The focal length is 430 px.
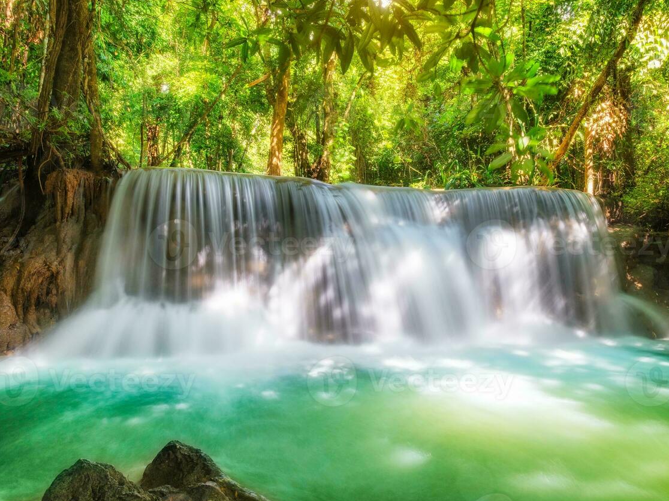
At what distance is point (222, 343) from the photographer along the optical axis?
5.52 m

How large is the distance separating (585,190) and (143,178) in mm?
9234

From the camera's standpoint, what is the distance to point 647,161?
9235 mm

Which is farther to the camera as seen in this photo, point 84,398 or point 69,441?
point 84,398

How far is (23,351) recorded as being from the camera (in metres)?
5.05

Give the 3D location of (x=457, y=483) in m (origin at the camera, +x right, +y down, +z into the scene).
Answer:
(0.67, 1.25, 2.22)

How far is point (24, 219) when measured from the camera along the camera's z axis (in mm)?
5951

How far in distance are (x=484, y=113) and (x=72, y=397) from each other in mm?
4093

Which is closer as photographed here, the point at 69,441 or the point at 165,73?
the point at 69,441

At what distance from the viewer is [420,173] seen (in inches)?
610

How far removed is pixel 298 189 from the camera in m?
6.99

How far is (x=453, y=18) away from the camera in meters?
1.18

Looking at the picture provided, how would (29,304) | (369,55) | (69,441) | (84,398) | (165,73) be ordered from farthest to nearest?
1. (165,73)
2. (29,304)
3. (84,398)
4. (69,441)
5. (369,55)

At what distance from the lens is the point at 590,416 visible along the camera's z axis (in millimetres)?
3153

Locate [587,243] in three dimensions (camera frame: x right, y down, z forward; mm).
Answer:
(4717, -136, 7591)

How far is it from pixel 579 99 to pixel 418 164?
737 centimetres

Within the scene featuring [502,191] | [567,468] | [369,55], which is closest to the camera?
[369,55]

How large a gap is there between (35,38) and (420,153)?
1106 cm

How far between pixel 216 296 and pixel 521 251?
5261 millimetres

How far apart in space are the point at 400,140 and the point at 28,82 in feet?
37.5

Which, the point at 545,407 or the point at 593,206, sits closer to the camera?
the point at 545,407

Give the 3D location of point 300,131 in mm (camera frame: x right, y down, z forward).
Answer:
(-1064, -3884, 14327)

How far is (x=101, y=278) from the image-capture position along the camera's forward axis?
5790 mm
